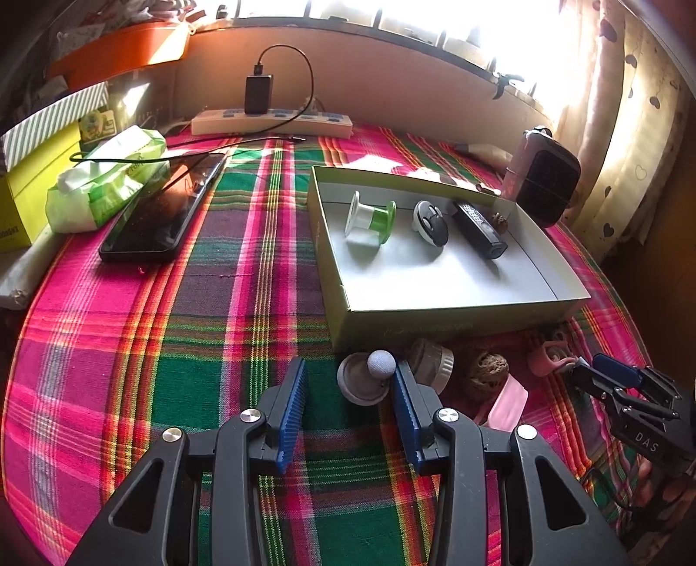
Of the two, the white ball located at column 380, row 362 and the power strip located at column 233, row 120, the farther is the power strip.
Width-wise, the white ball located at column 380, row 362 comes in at 12 mm.
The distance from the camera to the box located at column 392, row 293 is 172 mm.
